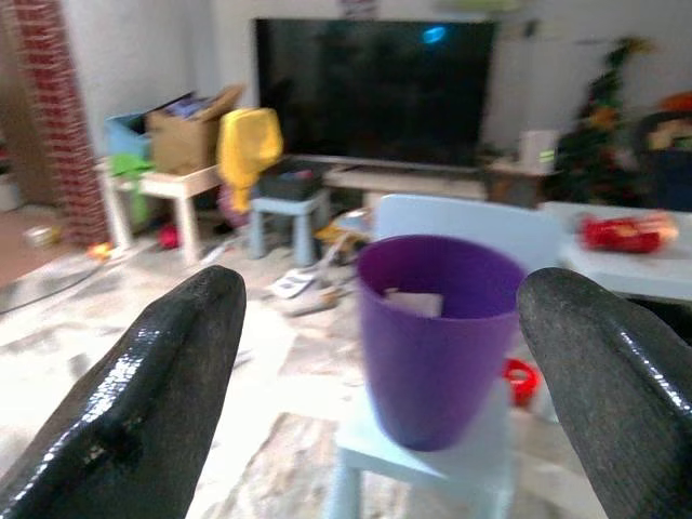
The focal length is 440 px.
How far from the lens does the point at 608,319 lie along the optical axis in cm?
7.2

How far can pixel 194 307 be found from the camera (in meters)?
0.075

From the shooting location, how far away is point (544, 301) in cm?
9.0

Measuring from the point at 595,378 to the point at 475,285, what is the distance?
0.759 metres

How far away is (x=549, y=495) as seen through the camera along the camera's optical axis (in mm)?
973

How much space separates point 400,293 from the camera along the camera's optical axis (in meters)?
0.823

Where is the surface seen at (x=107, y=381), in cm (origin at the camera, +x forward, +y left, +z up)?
(6.1, 3.3, -1.7)

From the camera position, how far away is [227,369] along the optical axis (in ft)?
0.288

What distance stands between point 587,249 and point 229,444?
3.322 feet

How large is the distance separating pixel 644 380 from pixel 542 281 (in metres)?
0.034

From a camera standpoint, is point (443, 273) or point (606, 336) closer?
point (606, 336)

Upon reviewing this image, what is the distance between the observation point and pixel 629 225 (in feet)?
3.418

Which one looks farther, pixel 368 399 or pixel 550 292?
pixel 368 399

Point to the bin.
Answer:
(431, 334)

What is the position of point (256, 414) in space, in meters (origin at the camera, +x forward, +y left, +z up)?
(1.177, 0.237, -0.428)

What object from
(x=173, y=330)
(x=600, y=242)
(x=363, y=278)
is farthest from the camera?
(x=600, y=242)

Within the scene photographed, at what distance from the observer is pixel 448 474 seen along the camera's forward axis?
2.302 ft

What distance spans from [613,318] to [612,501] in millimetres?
30
